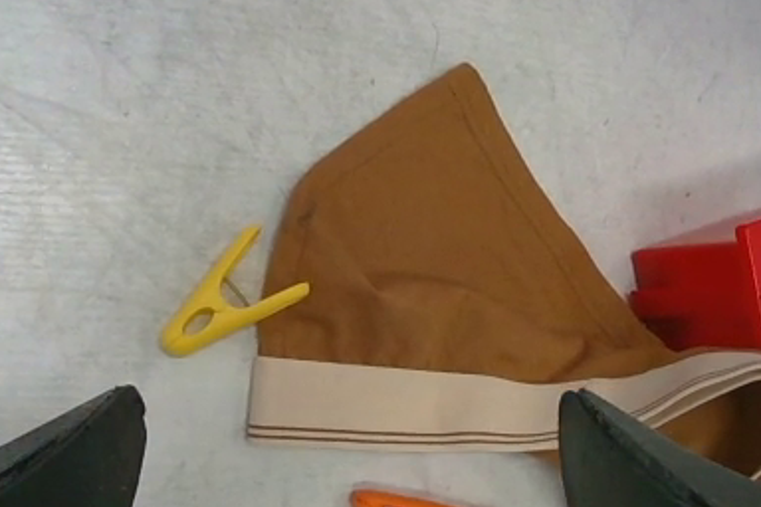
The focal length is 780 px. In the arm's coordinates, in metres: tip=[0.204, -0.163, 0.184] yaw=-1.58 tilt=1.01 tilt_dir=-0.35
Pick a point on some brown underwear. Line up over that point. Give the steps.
Brown underwear: at (444, 258)
Spot straight below the gripper: (165, 373)
Offset right in the picture ≈ 0.122 m
Offset up in the picture ≈ 0.050 m
Picture right, in the arm's axes = (cos(yaw), sin(yaw)) = (cos(-1.58), sin(-1.58)) = (-0.009, -1.000)
Picture up, in the arm's axes = (-sin(yaw), cos(yaw)) = (1.000, -0.009)
Move = offset right · picture right + offset up · picture up = 0.122 · (-0.009, -1.000) + 0.050 · (1.000, -0.009) = (0.049, -0.122) m
Target = tip + move = (0.204, -0.163) + (0.049, -0.122) = (0.253, -0.285) m
Length of the move = √(0.049² + (-0.122)²) = 0.131 m
Lined up before the move (within 0.02 m)? 0.131 ≥ 0.02, so no
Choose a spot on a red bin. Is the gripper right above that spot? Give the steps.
Red bin: at (702, 278)
Spot straight below the gripper: (165, 373)
Offset right in the picture ≈ 0.236 m
Offset up in the picture ≈ 0.043 m
Picture right, in the arm's axes = (cos(yaw), sin(yaw)) = (cos(-1.58), sin(-1.58)) = (-0.009, -1.000)
Picture up, in the arm's axes = (-sin(yaw), cos(yaw)) = (1.000, -0.009)
Move = offset right · picture right + offset up · picture up = 0.236 · (-0.009, -1.000) + 0.043 · (1.000, -0.009) = (0.041, -0.236) m
Target = tip + move = (0.204, -0.163) + (0.041, -0.236) = (0.245, -0.399) m
Length of the move = √(0.041² + (-0.236)²) = 0.240 m
Lined up (within 0.02 m)? 0.240 ≥ 0.02, so no
